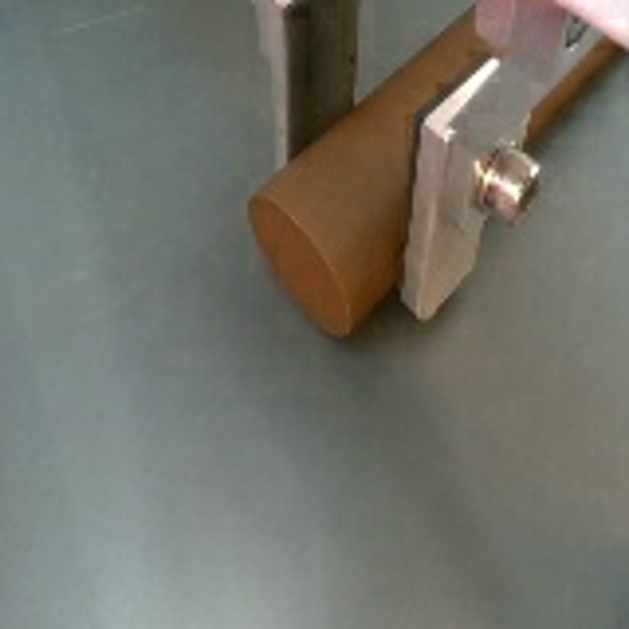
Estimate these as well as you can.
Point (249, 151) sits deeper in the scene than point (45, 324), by 25 mm.
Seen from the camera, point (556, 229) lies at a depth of 159 mm.
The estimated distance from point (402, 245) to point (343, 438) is 37 mm.
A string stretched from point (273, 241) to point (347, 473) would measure 46 mm.
